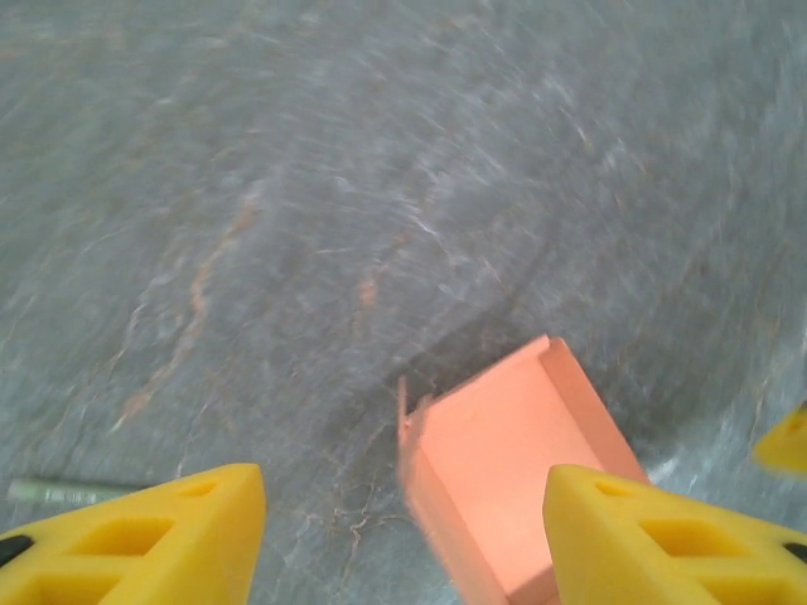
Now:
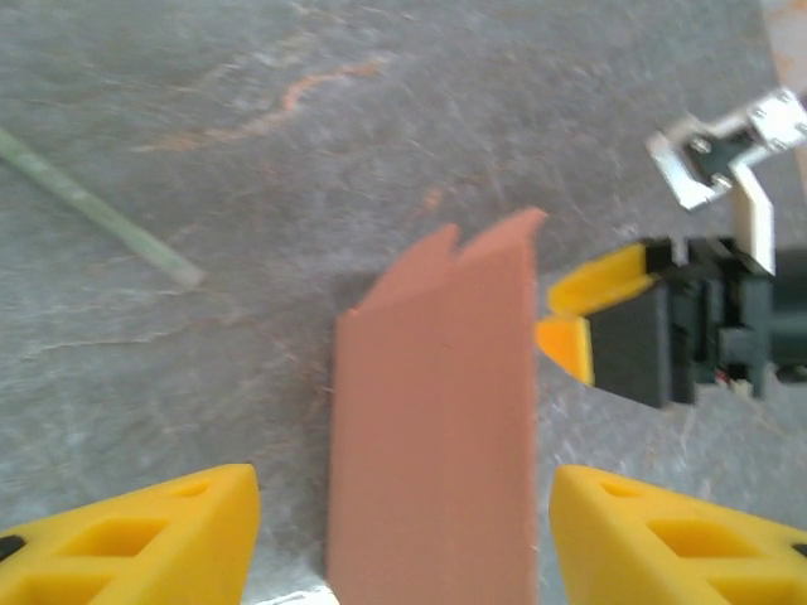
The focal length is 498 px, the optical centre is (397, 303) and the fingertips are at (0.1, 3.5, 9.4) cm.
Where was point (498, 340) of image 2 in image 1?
out of view
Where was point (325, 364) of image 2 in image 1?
[346, 507]
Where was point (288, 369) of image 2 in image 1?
[315, 528]
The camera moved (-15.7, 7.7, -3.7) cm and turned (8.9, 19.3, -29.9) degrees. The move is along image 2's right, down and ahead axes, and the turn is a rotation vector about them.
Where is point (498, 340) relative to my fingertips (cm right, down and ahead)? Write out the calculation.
In image 1: out of view, so can't triangulate
Depth ~ 14.4 cm
Right of the camera = (x - centre x) * depth / focal length = (498 - 397) * 14.4 / 498 = 2.9 cm
Down from the camera = (y - centre y) * depth / focal length = (340 - 303) * 14.4 / 498 = 1.1 cm
Offset = (right, down, depth) - fingertips = (2.9, 1.1, 14.4) - (0.1, 3.5, 9.4) = (2.8, -2.4, 5.0) cm
Would the fingertips close on that exact spot? no
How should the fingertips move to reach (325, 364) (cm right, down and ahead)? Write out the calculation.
In image 1: (346, 507)
Lens distortion: small
Without the rotation = (346, 507) rotated by (-8.9, -19.3, 29.9) degrees = (13, 523)
Shift in x = 13 - 325 = -312 px
Pixels from centre = 13 - 397 = -384 px
Depth = (focal length * move right - pixels from centre * move ahead) / shift = (498 * (-15.7) - (-384) * (-3.7)) / (-312) = (-7818.6 - 1420.8) / (-312) = -9239.4 / (-312) = 29.6 cm
Right of the camera = (x - centre x) * depth / focal length = (325 - 397) * 29.6 / 498 = -4.3 cm
Down from the camera = (y - centre y) * depth / focal length = (364 - 303) * 29.6 / 498 = 3.6 cm
Offset = (right, down, depth) - fingertips = (-4.3, 3.6, 29.6) - (0.1, 3.5, 9.4) = (-4.4, 0.1, 20.2) cm
Would the fingertips close on that exact spot? no
